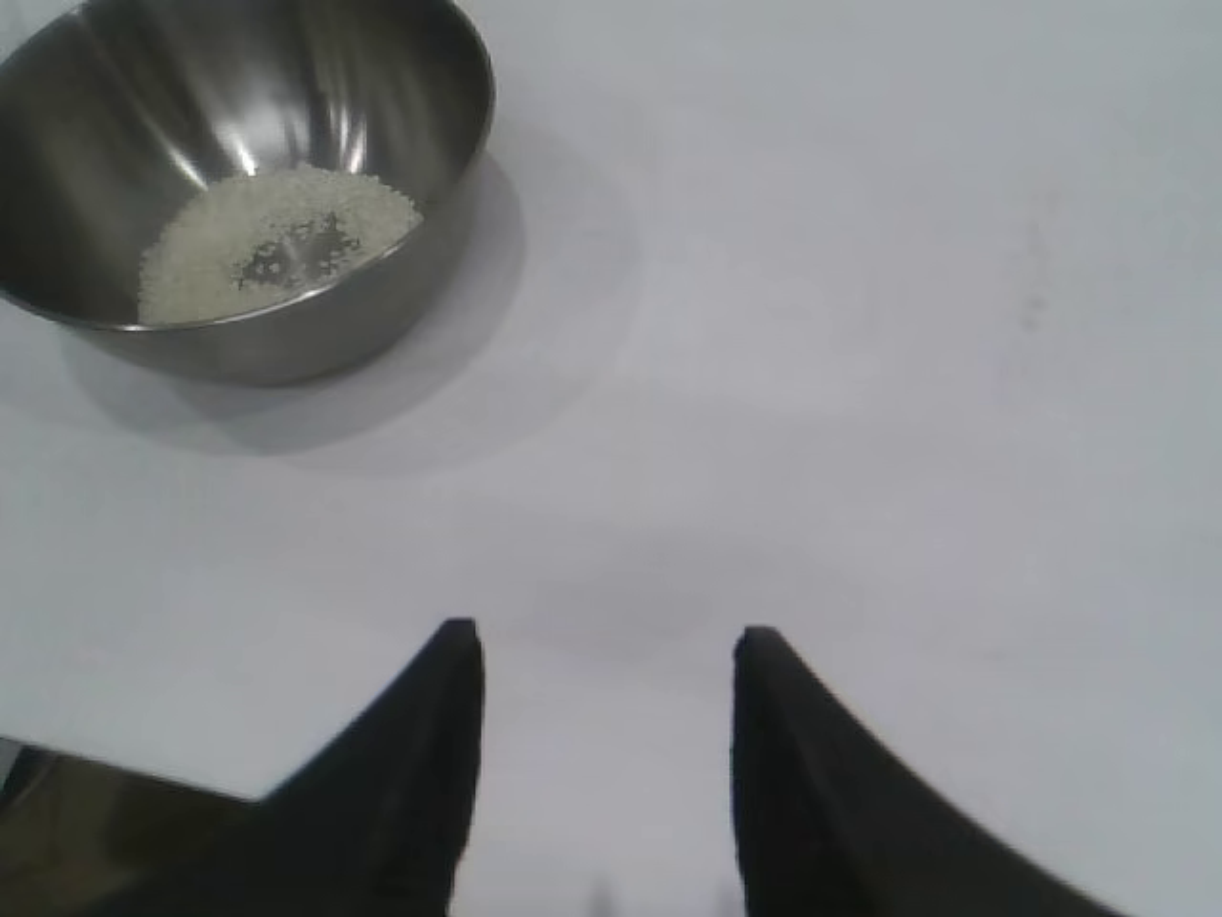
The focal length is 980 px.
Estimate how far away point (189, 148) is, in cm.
44.4
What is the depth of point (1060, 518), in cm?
35.1
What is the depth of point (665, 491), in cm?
36.6
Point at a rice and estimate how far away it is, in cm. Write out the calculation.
Pixel: (270, 237)
Edge pixels: (142, 269), (411, 202)
Size in pixels = sqrt((411 - 142)^2 + (269 - 202)^2) = 277 px
Real size ≈ 11.7 cm
Depth = focal length * real size / size in pixels = 980 * 11.7 / 277 = 41.4 cm
